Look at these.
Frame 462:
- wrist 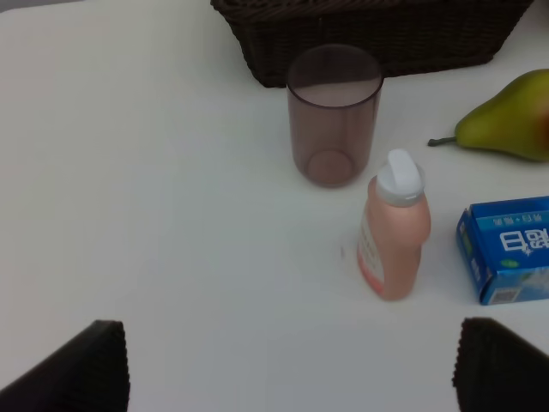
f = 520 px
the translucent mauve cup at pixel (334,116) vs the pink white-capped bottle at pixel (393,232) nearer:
the pink white-capped bottle
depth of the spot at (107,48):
0.453 m
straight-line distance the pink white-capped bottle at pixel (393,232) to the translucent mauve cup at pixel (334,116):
0.080 m
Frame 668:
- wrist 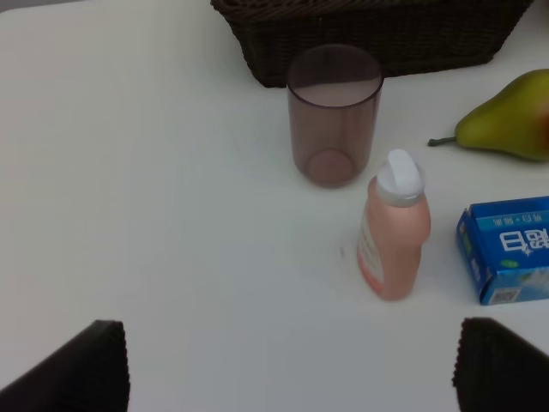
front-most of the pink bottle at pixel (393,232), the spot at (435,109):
the pink bottle at pixel (393,232)
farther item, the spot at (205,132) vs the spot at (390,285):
the spot at (205,132)
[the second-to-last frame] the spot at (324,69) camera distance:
0.316 m
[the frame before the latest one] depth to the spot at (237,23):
0.359 m
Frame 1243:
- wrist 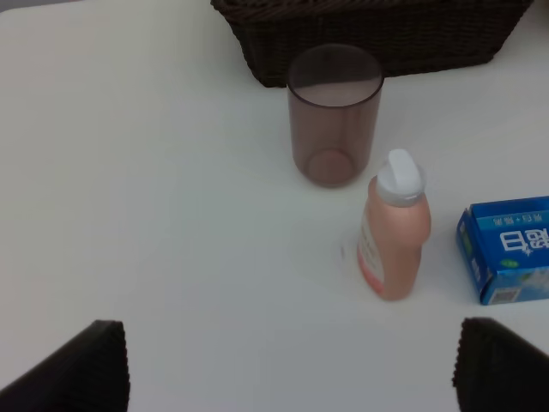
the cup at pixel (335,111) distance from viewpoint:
0.363 m
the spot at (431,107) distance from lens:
0.505 m
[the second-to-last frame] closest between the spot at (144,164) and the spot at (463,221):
the spot at (463,221)
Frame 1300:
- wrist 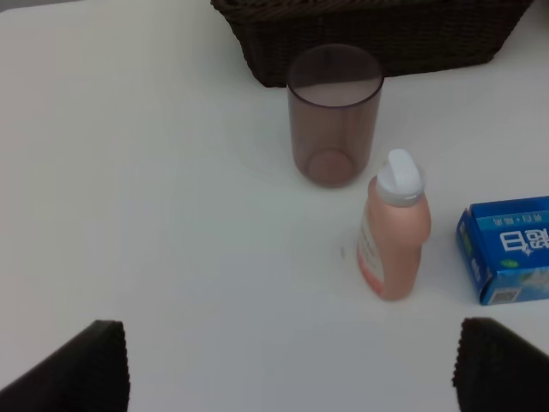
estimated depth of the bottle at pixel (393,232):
0.318 m
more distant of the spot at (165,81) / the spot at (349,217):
the spot at (165,81)
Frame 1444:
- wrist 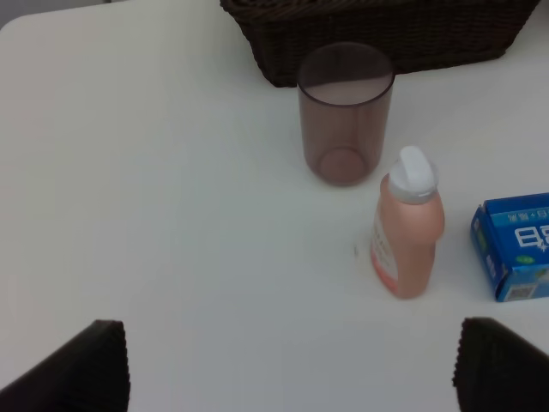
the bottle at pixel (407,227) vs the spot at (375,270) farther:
the spot at (375,270)
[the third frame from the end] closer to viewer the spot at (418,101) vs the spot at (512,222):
the spot at (512,222)
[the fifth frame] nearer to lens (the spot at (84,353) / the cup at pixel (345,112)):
the spot at (84,353)
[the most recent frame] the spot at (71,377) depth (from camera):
0.088 m
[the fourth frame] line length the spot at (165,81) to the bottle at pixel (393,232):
0.318 m
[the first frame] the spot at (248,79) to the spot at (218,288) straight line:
0.187 m
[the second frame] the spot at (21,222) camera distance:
0.352 m
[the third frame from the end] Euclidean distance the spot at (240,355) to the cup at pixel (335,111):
0.182 m
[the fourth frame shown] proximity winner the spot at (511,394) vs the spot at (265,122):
the spot at (511,394)
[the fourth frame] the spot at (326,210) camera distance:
0.435 m
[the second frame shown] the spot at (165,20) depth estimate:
0.473 m
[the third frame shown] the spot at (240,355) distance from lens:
0.366 m
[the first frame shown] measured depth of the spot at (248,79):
0.425 m
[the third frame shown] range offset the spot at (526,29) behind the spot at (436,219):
0.142 m
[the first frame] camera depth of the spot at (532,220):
0.293 m
